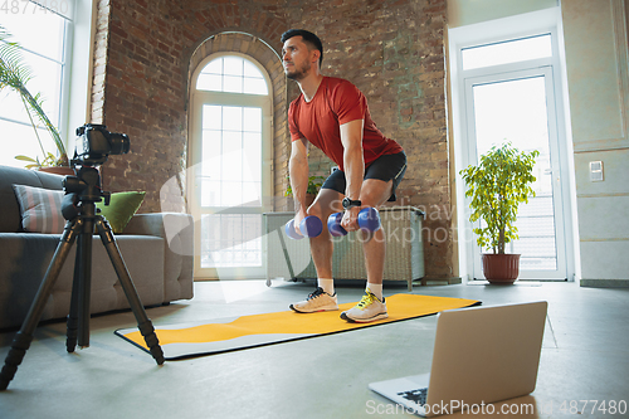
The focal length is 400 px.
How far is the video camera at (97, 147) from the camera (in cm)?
129.8
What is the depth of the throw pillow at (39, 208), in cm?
227.0
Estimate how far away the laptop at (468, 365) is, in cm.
86.4
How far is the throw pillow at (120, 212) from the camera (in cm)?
260.4
